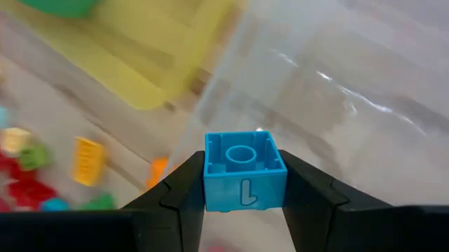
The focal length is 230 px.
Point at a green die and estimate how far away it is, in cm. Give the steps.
Location: (33, 157)
Edges: (19, 161), (47, 151)
Apparent size = √((47 - 19)² + (161 - 151)²) = 30 px
True size ≈ 4.3 cm
Depth = focal length · true size / apparent size = 230 · 4.3 / 30 = 33.0 cm
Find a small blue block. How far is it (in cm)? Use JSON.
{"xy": [53, 205], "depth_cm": 34.3}
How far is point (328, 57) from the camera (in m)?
0.225
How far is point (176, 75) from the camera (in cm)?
27.4
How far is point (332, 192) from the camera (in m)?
0.066
